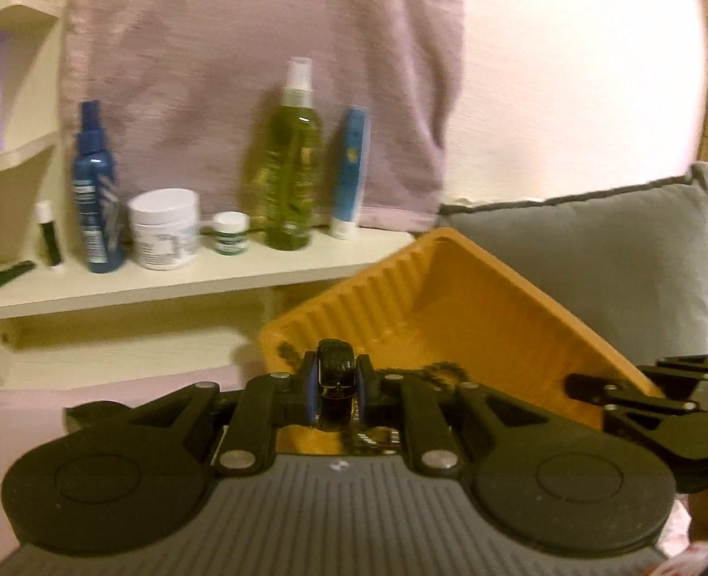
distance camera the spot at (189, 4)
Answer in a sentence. Seen from the camera, the spot at (189, 4) lies at a depth of 7.6 inches.
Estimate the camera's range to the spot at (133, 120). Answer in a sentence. The spot at (133, 120) lies at roughly 9.1 inches from the camera.
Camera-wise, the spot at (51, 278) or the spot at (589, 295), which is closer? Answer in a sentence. Of the spot at (51, 278) and the spot at (589, 295), nearest the camera position is the spot at (51, 278).
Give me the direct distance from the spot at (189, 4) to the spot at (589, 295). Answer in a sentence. The actual distance between the spot at (189, 4) and the spot at (589, 295) is close to 17.9 inches.
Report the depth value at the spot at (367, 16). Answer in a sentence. Judging by eye, the spot at (367, 16) is 10.3 inches from the camera.
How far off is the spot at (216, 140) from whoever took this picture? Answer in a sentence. In this image, the depth of the spot at (216, 140) is roughly 11.0 inches.
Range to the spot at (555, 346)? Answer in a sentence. The spot at (555, 346) is at a depth of 8.8 inches.
